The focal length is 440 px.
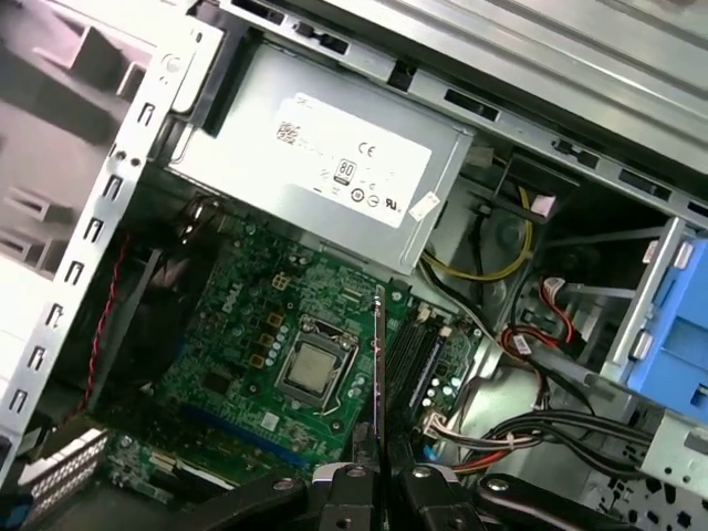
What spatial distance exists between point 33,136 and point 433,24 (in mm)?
352

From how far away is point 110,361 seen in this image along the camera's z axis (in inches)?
8.57

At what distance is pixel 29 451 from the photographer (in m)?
0.228

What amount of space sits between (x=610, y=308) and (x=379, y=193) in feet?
0.594

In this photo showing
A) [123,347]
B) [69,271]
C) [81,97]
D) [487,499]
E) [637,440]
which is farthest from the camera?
[81,97]

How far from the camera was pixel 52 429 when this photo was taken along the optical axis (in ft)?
0.816

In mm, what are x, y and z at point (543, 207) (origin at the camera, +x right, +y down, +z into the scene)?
(96, -32, 220)

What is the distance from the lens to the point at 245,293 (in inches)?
14.20

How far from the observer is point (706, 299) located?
0.672 feet

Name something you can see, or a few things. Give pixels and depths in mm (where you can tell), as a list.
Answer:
- stick (381, 365)
- processor (313, 367): 355 mm

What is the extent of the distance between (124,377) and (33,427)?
47mm

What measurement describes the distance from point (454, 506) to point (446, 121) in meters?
0.176

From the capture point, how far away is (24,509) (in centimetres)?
23.8

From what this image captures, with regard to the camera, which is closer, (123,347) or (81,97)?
(123,347)

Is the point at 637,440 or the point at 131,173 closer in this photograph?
the point at 131,173

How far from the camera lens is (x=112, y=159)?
0.669 feet

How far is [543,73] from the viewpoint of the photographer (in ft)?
1.217

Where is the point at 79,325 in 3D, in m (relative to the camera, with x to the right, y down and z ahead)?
(-0.132, 0.026, 0.210)
